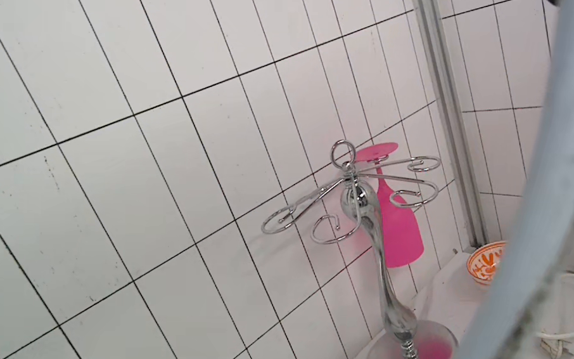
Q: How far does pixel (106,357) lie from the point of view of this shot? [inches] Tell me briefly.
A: Along the camera's viewing axis, pixel (106,357) is 20.3 in out.
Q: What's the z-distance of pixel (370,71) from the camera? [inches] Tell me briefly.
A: Pixel (370,71) appears at a camera distance of 27.9 in.
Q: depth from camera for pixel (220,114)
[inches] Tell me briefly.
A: The depth of pixel (220,114) is 22.6 in.
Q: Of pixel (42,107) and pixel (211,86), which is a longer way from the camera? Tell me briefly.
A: Looking at pixel (42,107) and pixel (211,86), the one further back is pixel (211,86).
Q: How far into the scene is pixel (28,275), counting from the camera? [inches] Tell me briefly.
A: Pixel (28,275) is at a depth of 18.8 in.
